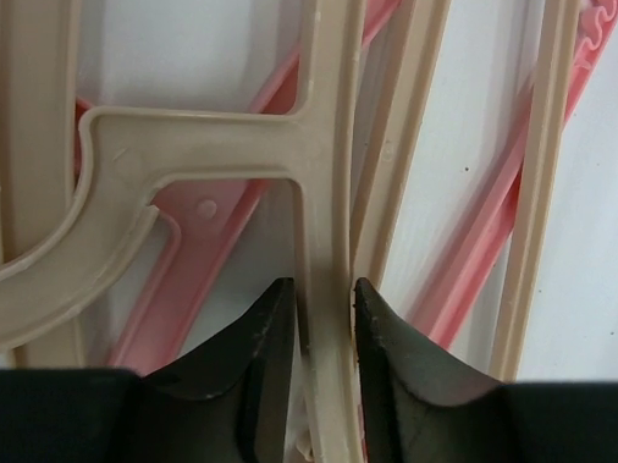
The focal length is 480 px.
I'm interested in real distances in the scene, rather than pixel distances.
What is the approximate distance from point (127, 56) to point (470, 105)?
12.0 cm

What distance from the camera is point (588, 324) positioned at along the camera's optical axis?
25.7 cm

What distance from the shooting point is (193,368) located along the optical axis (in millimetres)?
80

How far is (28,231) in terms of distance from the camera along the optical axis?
0.100m

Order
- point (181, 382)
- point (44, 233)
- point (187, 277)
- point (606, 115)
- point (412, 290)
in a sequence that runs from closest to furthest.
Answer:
1. point (181, 382)
2. point (44, 233)
3. point (187, 277)
4. point (412, 290)
5. point (606, 115)

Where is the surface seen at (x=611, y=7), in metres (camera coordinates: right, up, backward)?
(0.126, 0.093, -0.193)

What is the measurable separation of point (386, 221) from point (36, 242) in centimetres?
9.9

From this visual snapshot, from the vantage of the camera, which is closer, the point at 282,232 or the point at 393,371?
the point at 393,371

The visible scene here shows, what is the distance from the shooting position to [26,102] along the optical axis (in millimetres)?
97

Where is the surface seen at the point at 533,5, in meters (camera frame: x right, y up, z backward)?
(0.086, 0.087, -0.179)

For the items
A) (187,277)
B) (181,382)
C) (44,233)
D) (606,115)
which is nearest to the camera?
(181,382)

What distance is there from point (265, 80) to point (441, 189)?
0.262 feet

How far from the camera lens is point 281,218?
142 millimetres

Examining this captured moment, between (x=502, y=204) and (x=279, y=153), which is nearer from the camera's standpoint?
(x=279, y=153)

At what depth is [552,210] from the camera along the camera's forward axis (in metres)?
0.217

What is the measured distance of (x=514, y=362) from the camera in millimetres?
209

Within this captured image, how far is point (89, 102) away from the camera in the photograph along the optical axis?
11.0 centimetres

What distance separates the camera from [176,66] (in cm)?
12.0

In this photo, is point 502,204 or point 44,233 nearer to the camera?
point 44,233

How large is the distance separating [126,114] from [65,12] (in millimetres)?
25

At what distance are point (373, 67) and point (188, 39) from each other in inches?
2.17

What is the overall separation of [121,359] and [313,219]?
63mm

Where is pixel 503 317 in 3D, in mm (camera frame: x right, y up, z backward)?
(83, -37, -202)
